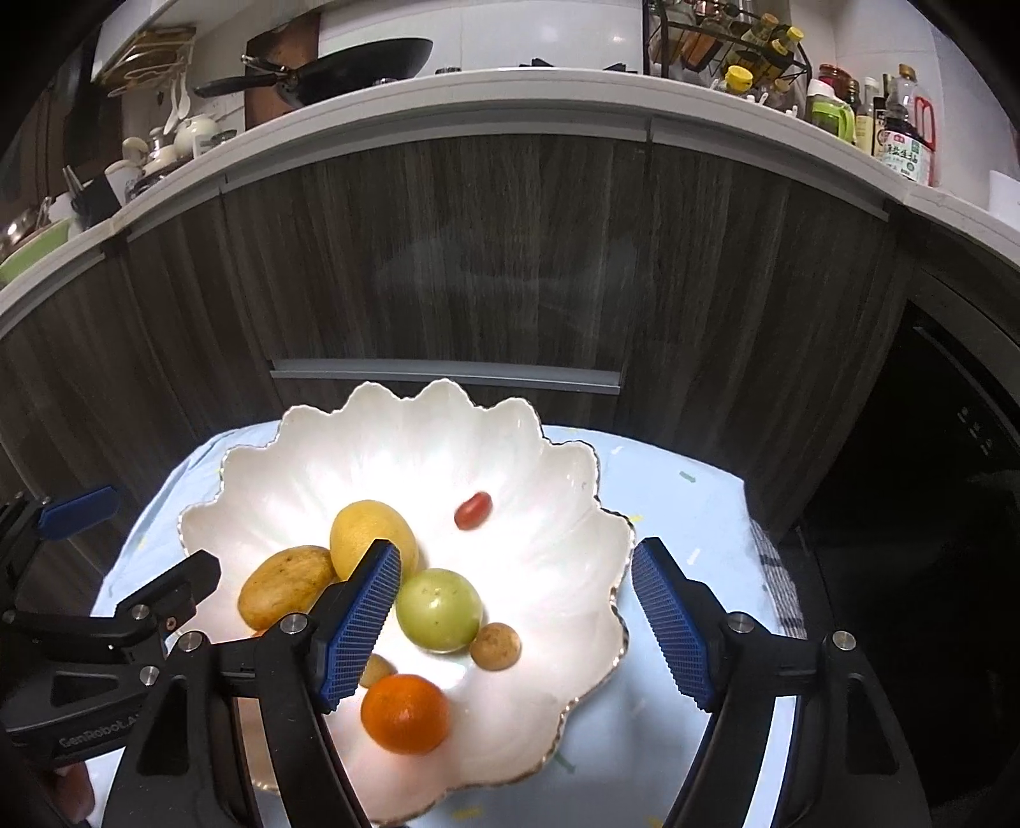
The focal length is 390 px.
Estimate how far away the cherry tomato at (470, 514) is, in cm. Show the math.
Physical size ≈ 3.2 cm
Edges: (457, 526), (491, 497)
Apparent size = sqrt((491 - 457)^2 + (526 - 497)^2) = 45 px
Distance = focal length * physical size / apparent size = 390 * 3.2 / 45 = 27.7 cm
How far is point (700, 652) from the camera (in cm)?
6.6
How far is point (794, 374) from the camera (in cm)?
46.9
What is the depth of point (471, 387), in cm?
55.9
